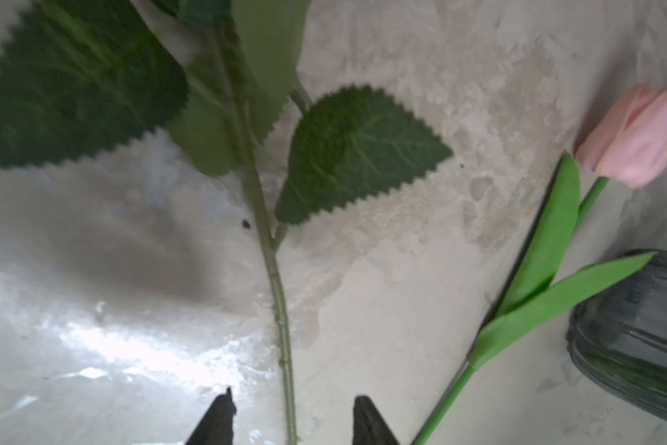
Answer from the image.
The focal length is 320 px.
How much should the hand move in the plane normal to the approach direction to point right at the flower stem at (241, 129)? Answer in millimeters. Left: 17 mm; up: 71 mm
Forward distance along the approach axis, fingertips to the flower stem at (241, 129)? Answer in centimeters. 4.0 cm
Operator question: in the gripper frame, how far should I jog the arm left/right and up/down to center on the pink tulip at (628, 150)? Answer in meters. Right: 0.155 m; up: 0.054 m
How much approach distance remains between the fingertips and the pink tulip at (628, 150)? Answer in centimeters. 8.7 cm
